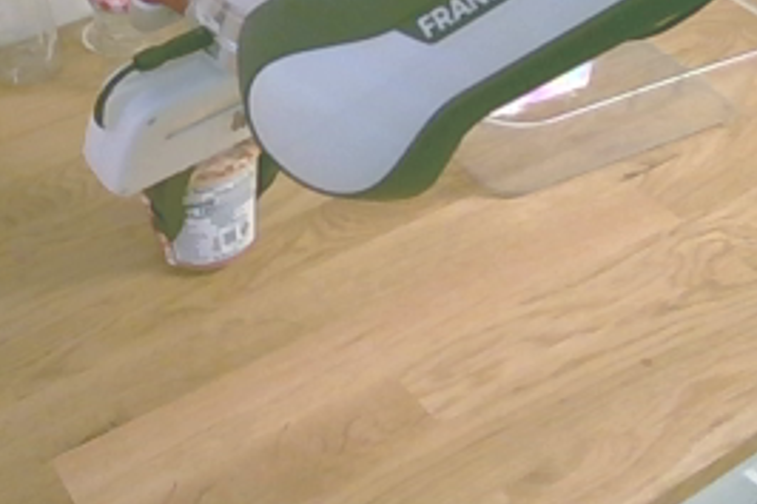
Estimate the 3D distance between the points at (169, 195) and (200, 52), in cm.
11.9
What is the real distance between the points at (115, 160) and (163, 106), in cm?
4.5
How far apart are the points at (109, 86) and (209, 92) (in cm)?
5.7
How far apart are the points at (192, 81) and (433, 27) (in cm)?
20.9
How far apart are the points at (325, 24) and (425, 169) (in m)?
0.07
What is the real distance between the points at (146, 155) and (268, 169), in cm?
15.6
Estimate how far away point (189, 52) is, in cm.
57.3
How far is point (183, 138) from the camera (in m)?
0.61
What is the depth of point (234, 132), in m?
0.64
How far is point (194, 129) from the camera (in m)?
0.61
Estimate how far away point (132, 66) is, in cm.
55.9
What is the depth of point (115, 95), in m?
0.56
